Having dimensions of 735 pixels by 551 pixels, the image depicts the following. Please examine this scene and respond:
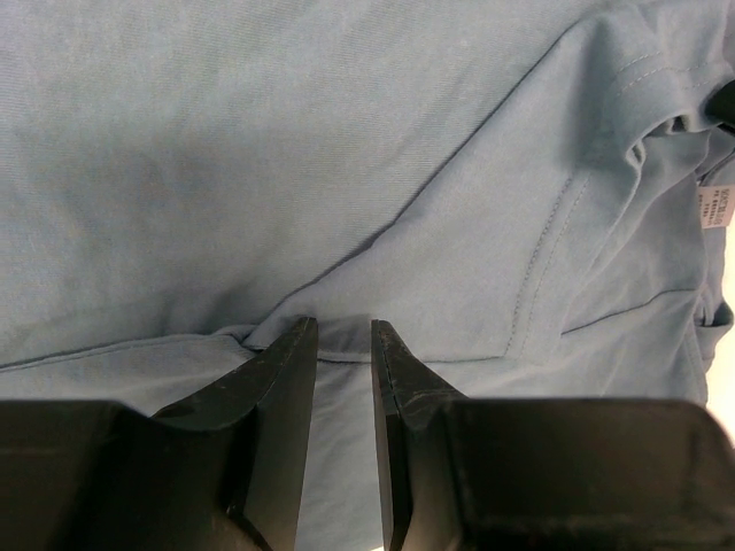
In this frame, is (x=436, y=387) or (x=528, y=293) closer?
(x=436, y=387)

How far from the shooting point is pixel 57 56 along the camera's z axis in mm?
107

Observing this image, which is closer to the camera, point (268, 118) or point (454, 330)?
point (268, 118)

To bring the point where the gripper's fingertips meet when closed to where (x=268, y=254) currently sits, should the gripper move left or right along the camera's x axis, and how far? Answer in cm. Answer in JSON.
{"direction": "left", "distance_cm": 2.4}

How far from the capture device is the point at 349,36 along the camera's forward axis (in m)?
0.13

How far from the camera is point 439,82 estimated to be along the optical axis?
15.0cm

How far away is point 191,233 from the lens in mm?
132

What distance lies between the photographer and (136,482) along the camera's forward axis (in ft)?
0.14

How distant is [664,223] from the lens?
21.4 cm

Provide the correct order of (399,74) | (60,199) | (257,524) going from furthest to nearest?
(399,74), (60,199), (257,524)

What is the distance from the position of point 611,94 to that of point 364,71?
0.306 feet

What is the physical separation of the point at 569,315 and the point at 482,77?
0.12 meters

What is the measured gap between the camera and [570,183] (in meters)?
0.18

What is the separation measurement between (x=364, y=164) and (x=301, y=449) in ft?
0.29

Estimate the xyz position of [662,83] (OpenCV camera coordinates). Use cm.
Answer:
(10.5, -6.8, 15.5)

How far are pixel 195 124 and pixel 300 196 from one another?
3.7cm

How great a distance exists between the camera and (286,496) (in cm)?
9.7

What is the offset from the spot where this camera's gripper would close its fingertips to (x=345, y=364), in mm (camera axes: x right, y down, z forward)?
(0, 14, 16)

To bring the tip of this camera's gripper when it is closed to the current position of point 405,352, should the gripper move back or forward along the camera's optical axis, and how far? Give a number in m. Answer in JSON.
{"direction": "back", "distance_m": 0.039}

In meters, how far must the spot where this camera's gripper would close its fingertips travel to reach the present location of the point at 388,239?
0.04

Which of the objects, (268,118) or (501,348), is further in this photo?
(501,348)

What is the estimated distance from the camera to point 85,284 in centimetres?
12.5

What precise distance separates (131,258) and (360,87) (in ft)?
0.28

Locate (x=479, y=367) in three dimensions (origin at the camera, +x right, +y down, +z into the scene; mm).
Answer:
(52, 38, 196)

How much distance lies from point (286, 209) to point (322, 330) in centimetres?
4.3

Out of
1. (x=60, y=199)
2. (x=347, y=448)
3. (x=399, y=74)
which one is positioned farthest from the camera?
(x=347, y=448)

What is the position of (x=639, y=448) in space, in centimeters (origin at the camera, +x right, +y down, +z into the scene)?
(2.0, 1.2, 3.2)
